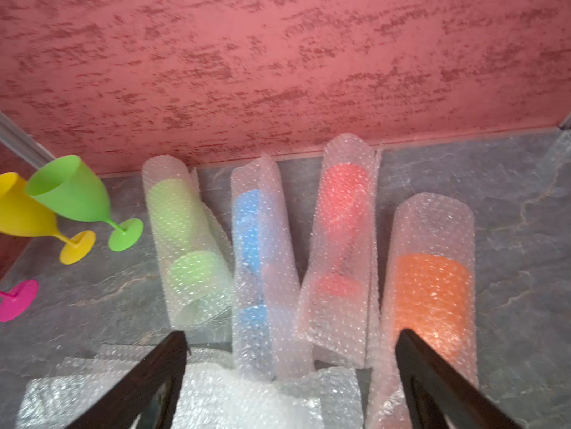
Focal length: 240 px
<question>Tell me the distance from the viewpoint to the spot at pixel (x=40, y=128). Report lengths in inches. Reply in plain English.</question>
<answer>Measured from the camera, the spot at pixel (x=40, y=128) is 22.7in away.</answer>
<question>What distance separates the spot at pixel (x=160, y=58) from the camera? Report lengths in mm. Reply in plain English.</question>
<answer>In camera coordinates, the spot at pixel (x=160, y=58) has a depth of 416mm.</answer>
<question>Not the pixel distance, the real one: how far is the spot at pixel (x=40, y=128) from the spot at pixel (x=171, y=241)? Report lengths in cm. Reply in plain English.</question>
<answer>The estimated distance from the spot at pixel (x=171, y=241) to the spot at pixel (x=40, y=128) is 52.1cm.</answer>
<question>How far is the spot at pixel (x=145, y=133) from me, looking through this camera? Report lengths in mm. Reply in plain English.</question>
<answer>The camera sees the spot at pixel (x=145, y=133) at a depth of 551mm.</answer>
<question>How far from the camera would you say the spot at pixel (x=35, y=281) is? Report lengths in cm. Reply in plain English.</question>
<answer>The spot at pixel (x=35, y=281) is at a depth of 48.6cm.</answer>
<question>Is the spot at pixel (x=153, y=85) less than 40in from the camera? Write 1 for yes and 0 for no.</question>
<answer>1</answer>
